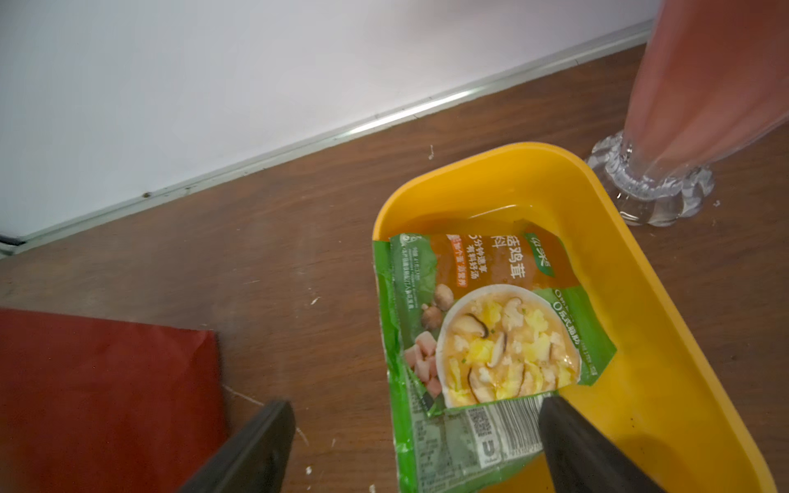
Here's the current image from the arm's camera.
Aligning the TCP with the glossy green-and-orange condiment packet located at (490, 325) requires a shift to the right.
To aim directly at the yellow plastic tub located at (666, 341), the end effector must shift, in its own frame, down.
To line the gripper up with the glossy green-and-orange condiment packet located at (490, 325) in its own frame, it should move 0.056 metres to the right and 0.034 metres down.
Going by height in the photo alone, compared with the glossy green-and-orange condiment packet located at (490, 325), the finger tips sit lower.
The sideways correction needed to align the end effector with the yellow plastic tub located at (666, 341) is 0.150 metres to the right.
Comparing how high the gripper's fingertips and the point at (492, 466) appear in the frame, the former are higher.
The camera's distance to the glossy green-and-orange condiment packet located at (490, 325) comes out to 0.179 metres.
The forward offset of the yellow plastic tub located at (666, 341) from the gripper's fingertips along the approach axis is 0.057 metres.
